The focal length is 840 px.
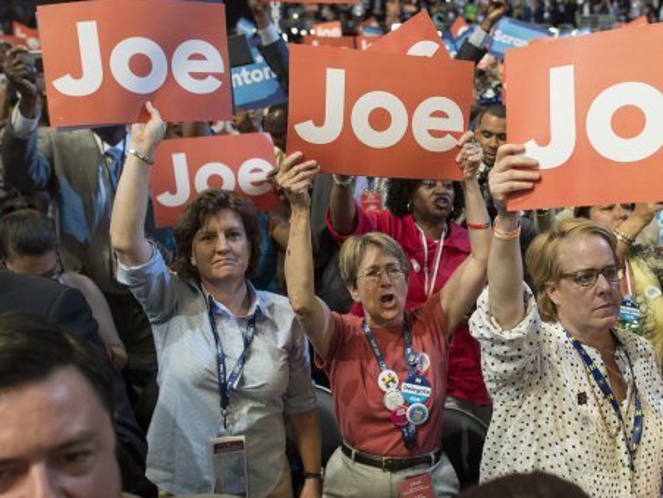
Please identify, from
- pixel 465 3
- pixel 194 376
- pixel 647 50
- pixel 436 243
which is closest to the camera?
pixel 647 50

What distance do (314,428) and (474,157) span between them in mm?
1132

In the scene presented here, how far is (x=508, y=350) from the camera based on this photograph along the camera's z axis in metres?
2.21

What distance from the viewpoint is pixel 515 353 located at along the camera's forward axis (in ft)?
7.27

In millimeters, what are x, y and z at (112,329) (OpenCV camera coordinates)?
(-886, 332, 3533)

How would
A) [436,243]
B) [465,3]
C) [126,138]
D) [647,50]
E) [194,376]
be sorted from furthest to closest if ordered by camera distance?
[465,3] → [126,138] → [436,243] → [194,376] → [647,50]

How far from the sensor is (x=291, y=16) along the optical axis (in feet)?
49.0

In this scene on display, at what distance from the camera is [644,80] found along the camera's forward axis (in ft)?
7.12

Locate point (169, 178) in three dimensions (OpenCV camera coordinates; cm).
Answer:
(-68, -30, 370)

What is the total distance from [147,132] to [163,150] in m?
0.68

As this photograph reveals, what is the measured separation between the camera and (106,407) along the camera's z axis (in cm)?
135

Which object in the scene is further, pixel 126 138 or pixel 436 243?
pixel 126 138

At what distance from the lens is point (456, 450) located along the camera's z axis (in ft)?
9.80

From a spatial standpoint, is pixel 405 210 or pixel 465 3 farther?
pixel 465 3

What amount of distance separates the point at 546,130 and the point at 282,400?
53.5 inches

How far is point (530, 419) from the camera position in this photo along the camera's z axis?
90.7 inches

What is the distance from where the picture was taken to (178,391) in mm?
2841

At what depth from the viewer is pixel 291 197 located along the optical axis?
9.79ft

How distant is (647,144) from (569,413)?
760 millimetres

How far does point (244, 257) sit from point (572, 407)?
4.15 feet

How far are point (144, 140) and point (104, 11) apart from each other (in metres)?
0.62

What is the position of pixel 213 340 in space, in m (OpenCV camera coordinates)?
(-0.39, 0.31, 2.87)
